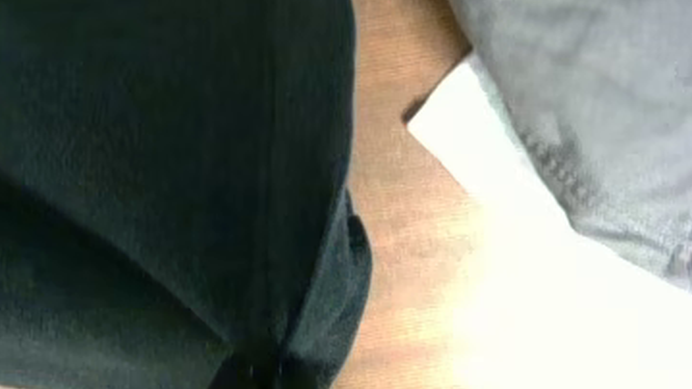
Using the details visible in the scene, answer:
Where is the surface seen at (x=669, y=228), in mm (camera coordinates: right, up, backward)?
(148, -15, -311)

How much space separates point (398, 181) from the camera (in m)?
0.336

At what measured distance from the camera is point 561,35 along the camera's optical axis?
270 mm

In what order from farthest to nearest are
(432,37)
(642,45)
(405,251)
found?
1. (405,251)
2. (432,37)
3. (642,45)

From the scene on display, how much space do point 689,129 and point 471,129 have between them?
3.70 inches

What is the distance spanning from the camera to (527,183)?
1.112 ft

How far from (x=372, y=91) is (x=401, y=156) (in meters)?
0.038

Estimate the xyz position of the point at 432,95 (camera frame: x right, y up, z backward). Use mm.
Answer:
(43, 51, -324)

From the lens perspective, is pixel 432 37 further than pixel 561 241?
No

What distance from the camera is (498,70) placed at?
0.281 m

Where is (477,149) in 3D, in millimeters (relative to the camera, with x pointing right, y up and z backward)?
(66, 24, -333)

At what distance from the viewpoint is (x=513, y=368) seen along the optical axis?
36.7cm

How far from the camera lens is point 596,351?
366 millimetres

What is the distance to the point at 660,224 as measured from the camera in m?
0.309

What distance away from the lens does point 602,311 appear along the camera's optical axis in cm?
36.0

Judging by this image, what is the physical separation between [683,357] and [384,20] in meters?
0.245

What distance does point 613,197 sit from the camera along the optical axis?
298 mm

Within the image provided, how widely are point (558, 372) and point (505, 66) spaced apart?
0.185m

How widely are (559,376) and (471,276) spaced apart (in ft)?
0.255

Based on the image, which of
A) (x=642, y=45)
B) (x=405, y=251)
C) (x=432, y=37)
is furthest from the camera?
(x=405, y=251)

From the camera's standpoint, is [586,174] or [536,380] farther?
[536,380]

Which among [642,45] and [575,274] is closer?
[642,45]

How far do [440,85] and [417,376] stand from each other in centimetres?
16.4
